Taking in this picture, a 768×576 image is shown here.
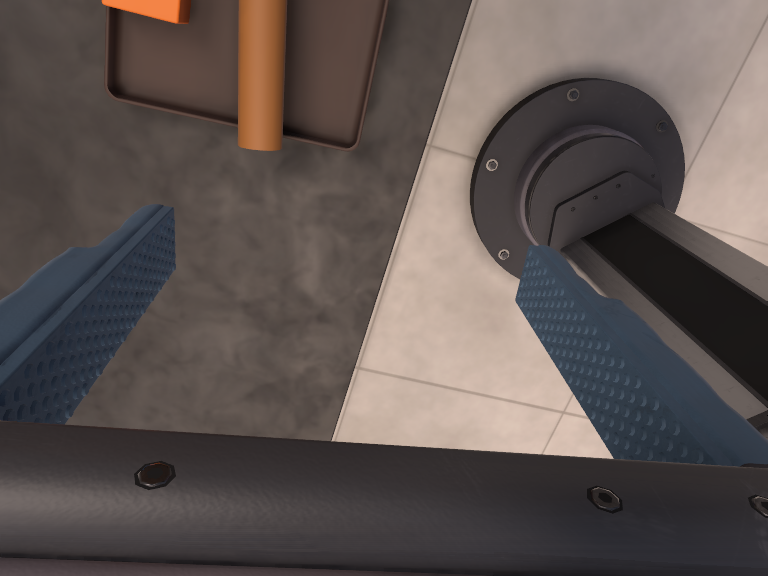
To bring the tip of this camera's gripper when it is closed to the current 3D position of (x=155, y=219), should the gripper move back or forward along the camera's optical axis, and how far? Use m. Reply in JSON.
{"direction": "back", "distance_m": 0.027}

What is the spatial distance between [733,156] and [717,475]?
4.793 ft

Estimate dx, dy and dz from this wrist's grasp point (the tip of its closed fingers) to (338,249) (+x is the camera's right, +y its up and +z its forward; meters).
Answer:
(-0.029, 0.022, 0.279)

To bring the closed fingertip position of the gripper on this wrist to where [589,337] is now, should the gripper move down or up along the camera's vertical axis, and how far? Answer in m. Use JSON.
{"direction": "down", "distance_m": 0.026}

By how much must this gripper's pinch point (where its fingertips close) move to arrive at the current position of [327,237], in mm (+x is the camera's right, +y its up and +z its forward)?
(-38, 32, 274)

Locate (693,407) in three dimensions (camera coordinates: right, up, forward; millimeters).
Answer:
(66, -25, 119)

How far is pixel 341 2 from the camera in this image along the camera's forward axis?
404mm

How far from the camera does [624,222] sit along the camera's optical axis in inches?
45.16

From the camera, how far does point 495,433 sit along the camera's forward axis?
1589 mm

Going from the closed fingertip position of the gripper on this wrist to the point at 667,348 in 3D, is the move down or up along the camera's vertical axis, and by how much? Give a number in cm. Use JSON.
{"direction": "down", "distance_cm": 2.7}

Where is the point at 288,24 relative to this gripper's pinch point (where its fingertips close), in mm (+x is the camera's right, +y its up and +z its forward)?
(-59, 181, 200)

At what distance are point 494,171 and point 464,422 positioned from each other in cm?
72.1

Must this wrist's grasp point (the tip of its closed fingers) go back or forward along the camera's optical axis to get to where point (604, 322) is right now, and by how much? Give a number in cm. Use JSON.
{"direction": "back", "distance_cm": 5.3}

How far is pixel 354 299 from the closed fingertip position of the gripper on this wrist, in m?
0.302

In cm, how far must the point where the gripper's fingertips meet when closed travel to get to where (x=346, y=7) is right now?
27.6

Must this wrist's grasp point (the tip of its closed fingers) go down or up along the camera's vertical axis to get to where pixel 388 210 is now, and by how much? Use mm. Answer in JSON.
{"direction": "up", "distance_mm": 54}

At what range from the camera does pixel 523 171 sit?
1.209 meters

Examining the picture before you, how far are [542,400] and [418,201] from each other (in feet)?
2.228

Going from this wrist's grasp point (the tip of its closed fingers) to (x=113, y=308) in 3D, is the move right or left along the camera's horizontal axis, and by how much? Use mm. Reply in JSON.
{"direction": "left", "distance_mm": 60}

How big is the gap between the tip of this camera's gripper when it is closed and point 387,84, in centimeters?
26.8
